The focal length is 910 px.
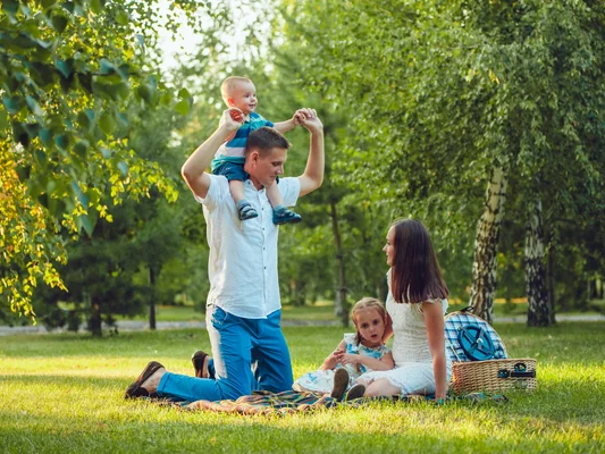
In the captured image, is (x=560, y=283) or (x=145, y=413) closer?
(x=145, y=413)

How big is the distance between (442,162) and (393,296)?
973 centimetres

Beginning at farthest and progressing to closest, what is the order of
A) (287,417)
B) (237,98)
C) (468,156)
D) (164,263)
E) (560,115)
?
(164,263) → (468,156) → (560,115) → (237,98) → (287,417)

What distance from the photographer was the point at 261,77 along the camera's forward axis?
3205 centimetres

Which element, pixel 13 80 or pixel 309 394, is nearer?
pixel 13 80

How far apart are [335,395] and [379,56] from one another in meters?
11.0

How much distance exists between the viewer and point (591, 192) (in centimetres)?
1388

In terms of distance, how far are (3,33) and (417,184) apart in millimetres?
13541

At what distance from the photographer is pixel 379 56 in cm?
1678

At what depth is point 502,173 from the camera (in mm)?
16436

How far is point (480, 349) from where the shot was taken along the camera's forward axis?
7.76 meters

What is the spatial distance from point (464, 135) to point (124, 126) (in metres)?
12.4

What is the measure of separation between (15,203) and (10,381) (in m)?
1.95

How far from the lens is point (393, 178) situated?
17375 mm

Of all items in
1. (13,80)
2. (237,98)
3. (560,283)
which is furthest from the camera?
(560,283)

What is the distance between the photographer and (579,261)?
24525 mm

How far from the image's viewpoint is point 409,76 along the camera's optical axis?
52.3 ft

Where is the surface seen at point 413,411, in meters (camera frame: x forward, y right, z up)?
(6.08, 0.74, -1.23)

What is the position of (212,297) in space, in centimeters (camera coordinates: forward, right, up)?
(697, -68, -54)

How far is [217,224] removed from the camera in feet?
22.8

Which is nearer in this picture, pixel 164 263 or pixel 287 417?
pixel 287 417

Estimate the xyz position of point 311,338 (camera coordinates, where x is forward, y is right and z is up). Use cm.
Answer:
(2061, 21, -253)

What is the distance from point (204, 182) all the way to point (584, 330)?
644 inches
